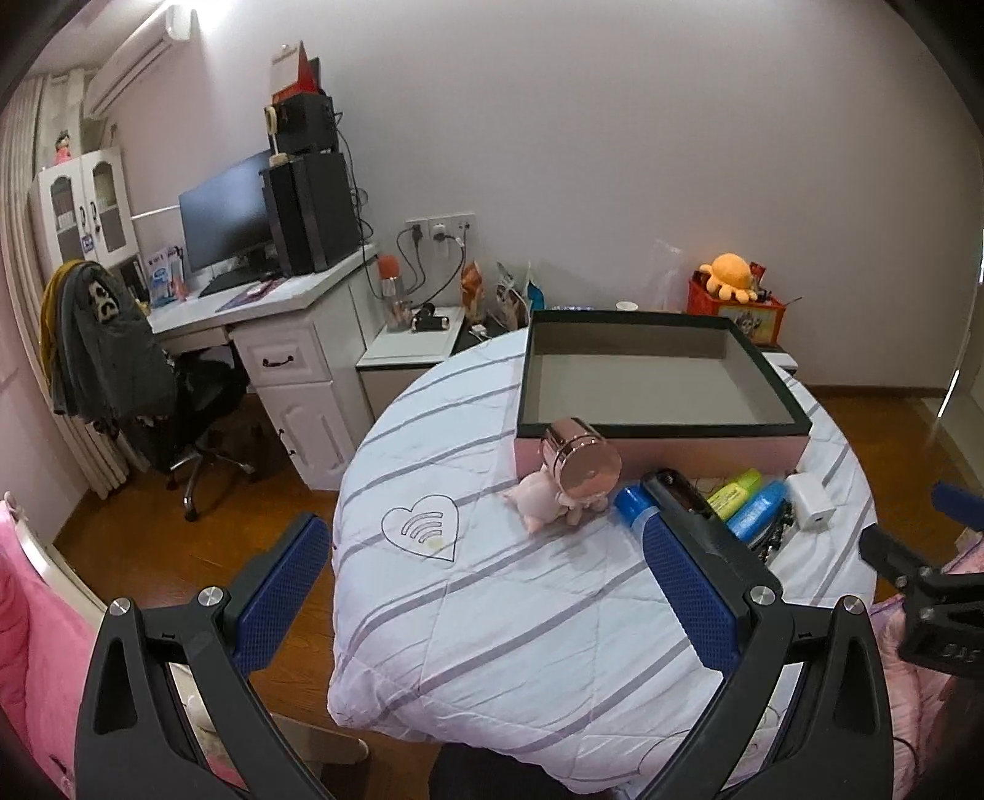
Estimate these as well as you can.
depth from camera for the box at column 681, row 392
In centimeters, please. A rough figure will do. Depth: 39 cm.
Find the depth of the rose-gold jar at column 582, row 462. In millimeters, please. Estimated at 236 mm.
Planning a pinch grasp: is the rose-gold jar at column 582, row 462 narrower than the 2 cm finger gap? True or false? false
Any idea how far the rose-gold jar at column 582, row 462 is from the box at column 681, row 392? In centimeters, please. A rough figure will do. Roughly 23 cm.
